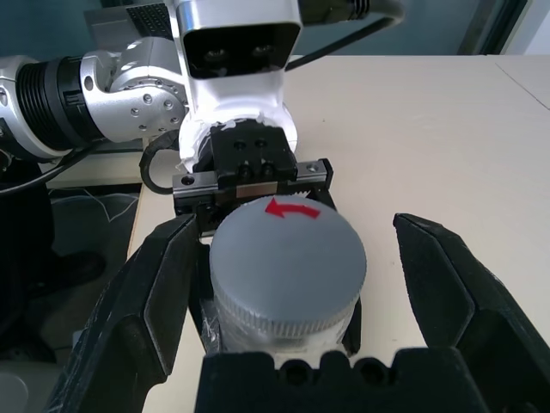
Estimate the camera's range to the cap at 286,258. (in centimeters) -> 10.8
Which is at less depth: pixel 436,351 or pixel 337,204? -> pixel 436,351
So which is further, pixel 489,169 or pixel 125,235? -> pixel 125,235
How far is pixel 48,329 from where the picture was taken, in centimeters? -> 89.8
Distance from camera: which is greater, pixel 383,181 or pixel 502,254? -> pixel 383,181
